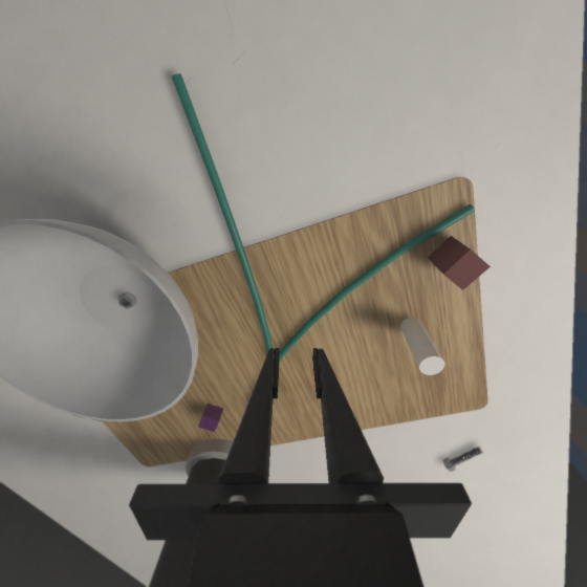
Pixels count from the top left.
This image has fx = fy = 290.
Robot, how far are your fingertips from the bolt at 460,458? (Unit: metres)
Approximately 0.335 m
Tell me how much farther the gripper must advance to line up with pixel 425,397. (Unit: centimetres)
Approximately 10.6 cm
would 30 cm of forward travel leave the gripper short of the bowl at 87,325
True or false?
False
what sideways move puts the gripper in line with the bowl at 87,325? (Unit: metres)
0.203 m to the left
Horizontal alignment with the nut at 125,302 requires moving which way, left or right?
Left
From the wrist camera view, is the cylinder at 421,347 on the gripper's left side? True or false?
False
